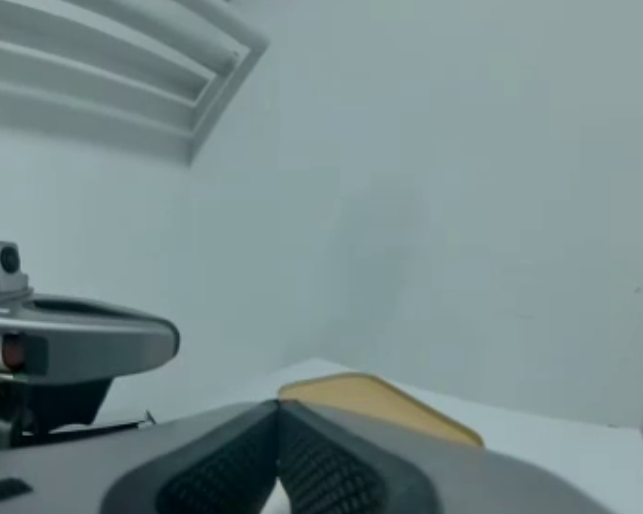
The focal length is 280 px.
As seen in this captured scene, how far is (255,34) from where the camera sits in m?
0.90

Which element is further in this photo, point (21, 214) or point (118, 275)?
point (118, 275)

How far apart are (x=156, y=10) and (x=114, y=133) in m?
0.51

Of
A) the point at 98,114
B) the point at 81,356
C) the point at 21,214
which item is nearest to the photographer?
the point at 81,356

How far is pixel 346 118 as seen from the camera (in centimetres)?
80.7

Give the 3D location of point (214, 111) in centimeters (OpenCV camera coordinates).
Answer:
(-46.7, -66.1, 112.4)

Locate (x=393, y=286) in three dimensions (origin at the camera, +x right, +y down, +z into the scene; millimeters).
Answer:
(192, 79, 746)

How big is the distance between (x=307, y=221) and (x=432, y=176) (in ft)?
1.26

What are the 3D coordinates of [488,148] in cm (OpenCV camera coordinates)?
(40.5, -25.6, 61.8)

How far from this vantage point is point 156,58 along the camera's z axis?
92.8 centimetres

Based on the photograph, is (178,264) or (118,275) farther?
(178,264)

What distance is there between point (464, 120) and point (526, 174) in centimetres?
19.9

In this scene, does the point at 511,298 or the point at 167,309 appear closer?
the point at 511,298

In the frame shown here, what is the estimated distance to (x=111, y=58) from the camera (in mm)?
825

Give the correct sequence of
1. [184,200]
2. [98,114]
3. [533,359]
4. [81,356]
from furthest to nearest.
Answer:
[184,200] → [98,114] → [533,359] → [81,356]

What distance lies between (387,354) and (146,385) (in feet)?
3.26

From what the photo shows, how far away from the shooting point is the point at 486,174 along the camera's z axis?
2.048 ft

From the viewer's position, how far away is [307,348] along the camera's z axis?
87.5 centimetres

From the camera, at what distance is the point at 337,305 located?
0.83 m

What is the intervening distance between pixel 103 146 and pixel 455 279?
1.30 m

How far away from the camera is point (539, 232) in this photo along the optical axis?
56.4cm

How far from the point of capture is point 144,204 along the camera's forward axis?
40.87 inches

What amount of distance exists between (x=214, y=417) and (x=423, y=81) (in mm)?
869
